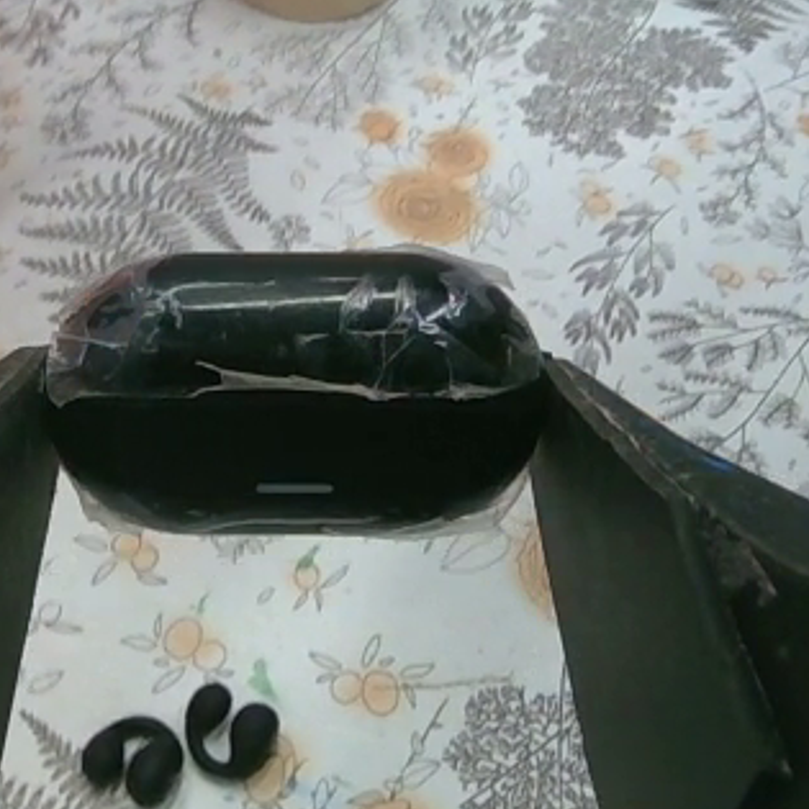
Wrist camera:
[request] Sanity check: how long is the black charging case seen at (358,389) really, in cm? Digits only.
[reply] 6.4
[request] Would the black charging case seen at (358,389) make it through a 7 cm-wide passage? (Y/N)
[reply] Y
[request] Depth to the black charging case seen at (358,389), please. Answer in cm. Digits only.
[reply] 12.5
